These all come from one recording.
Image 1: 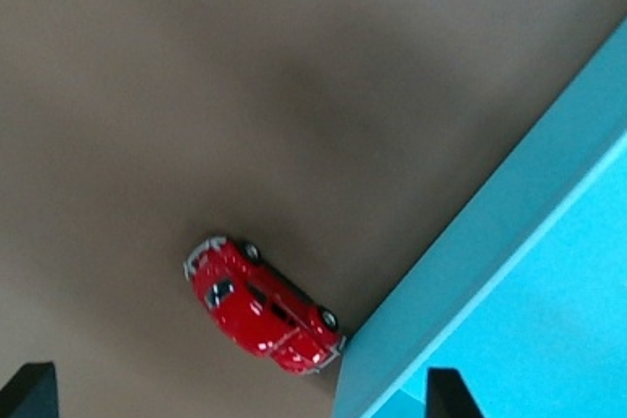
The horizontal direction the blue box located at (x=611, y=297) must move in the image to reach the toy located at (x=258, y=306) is left.
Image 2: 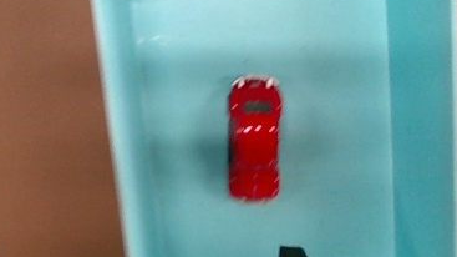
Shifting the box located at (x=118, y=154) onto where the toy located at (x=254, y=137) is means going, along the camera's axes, 10.7 cm to the right, 0.5 cm up and 5.4 cm forward.
